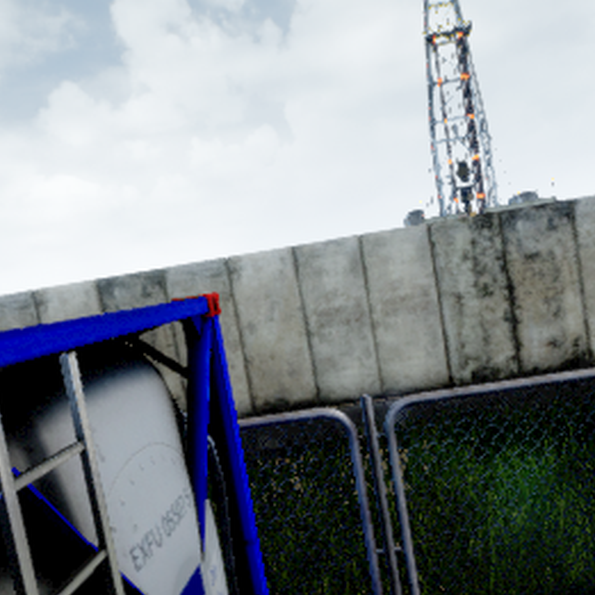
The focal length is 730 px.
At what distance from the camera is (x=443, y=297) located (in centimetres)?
1290

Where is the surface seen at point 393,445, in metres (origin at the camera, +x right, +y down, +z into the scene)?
(0.61, 0.97, 4.57)

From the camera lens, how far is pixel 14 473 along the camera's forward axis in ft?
6.16

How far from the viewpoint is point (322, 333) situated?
13179mm

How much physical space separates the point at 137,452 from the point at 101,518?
0.74 m

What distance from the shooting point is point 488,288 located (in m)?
12.8

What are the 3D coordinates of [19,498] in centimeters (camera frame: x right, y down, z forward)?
(-75, 55, 194)

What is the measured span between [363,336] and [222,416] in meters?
8.95

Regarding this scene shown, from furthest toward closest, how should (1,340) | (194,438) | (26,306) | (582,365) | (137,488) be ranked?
1. (26,306)
2. (582,365)
3. (194,438)
4. (137,488)
5. (1,340)

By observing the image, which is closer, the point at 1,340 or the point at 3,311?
the point at 1,340

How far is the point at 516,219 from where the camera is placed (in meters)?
12.7

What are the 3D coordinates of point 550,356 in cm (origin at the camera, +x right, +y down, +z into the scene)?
(449, 110, 1272)

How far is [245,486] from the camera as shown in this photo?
4.32 m

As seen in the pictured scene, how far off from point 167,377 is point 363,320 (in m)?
3.78

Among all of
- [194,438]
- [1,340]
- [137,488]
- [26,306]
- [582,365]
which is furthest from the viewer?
[26,306]

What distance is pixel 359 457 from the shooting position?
460cm

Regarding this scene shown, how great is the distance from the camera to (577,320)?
1265 cm

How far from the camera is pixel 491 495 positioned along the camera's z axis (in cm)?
851

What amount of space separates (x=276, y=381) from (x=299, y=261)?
7.33 feet

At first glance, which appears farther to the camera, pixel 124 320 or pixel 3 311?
pixel 3 311

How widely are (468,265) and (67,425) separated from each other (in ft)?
36.0

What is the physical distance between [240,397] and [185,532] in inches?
406

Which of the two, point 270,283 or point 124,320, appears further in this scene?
point 270,283
